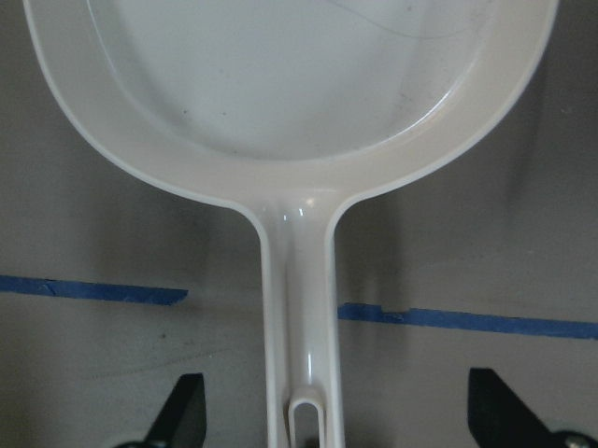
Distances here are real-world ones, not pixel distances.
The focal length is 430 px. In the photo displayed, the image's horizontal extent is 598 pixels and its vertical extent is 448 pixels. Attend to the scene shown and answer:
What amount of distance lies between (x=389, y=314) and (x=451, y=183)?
8.6cm

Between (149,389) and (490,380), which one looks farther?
(149,389)

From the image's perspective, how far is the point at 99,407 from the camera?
11.15 inches

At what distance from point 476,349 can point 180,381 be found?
196mm

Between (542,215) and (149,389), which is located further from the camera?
(149,389)

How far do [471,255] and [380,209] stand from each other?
60 millimetres

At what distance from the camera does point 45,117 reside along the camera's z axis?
0.25 metres

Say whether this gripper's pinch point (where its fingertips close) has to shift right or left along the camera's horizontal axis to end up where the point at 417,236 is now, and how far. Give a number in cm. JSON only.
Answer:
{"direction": "right", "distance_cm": 5.6}

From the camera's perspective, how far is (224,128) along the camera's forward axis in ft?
0.81

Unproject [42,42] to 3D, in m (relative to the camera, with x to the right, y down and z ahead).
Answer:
(-0.121, -0.086, 0.203)

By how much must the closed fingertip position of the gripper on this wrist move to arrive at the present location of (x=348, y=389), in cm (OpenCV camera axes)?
(1.9, 4.7, 11.4)

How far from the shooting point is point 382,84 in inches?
9.29

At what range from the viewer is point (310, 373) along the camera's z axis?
20.9 cm

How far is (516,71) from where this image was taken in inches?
7.65

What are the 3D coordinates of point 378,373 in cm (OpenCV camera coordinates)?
(4.9, 9.4, 27.2)

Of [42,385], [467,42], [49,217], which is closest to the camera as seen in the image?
[467,42]

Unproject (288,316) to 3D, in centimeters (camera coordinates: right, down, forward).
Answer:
(-0.6, 4.4, 20.4)

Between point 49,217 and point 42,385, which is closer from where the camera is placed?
point 49,217

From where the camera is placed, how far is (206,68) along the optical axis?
9.51 inches

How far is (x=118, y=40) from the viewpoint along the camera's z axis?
0.787 ft

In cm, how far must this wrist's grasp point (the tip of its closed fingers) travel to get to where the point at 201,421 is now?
4.8

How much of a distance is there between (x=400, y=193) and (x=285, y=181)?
0.07m

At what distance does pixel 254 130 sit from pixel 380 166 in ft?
0.25

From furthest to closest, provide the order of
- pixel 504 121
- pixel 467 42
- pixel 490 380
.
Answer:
pixel 504 121 > pixel 467 42 > pixel 490 380

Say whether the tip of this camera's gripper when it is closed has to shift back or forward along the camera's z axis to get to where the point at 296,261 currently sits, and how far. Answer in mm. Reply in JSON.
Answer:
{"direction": "forward", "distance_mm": 43}

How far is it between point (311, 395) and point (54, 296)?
0.572 feet

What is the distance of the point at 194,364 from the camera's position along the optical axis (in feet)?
0.90
